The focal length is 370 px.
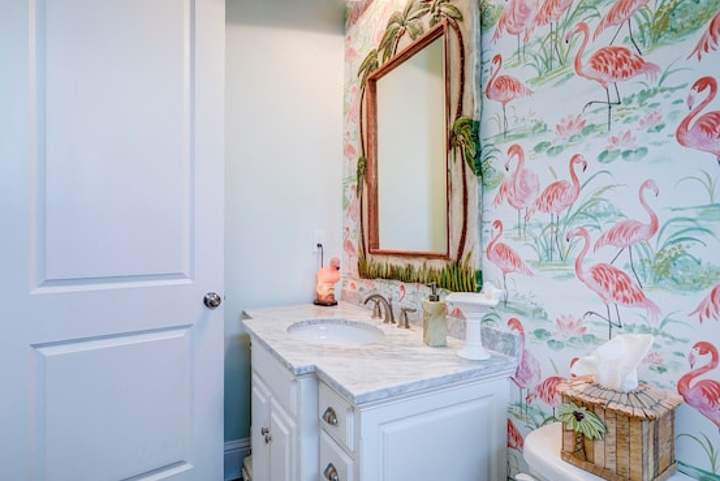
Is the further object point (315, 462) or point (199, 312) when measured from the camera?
point (199, 312)

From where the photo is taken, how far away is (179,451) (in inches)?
56.9

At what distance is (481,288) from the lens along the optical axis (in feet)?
3.80

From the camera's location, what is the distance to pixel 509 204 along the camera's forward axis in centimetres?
108

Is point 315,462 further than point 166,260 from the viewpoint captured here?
No

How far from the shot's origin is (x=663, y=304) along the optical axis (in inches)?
29.9

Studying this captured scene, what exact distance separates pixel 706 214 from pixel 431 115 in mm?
853

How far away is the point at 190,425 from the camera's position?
1459 millimetres

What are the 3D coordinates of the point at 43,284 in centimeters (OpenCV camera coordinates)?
(-104, 14, 121)

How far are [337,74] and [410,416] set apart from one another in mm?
1675

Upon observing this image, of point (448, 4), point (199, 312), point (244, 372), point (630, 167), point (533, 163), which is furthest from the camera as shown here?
point (244, 372)

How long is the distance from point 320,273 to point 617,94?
1.32m

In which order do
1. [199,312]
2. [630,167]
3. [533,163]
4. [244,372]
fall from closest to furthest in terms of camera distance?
[630,167], [533,163], [199,312], [244,372]

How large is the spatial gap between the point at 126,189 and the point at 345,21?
139cm

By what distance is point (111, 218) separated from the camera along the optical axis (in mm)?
1296

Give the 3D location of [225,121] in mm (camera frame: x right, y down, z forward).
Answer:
(-624, -552, 1713)

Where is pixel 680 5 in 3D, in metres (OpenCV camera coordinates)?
(0.62, -0.46, 0.72)

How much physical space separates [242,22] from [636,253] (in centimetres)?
181

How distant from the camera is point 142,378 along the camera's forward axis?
53.9 inches

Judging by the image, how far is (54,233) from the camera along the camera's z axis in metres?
1.21

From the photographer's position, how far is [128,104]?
1322 millimetres

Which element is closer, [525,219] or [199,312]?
[525,219]

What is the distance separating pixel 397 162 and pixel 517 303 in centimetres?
75
